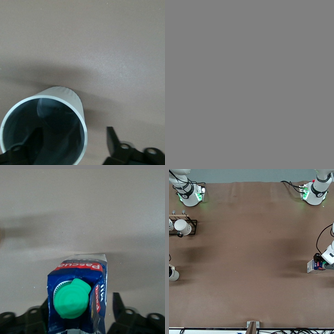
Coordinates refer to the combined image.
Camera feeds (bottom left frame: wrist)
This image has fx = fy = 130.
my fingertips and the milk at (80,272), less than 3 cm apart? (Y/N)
N

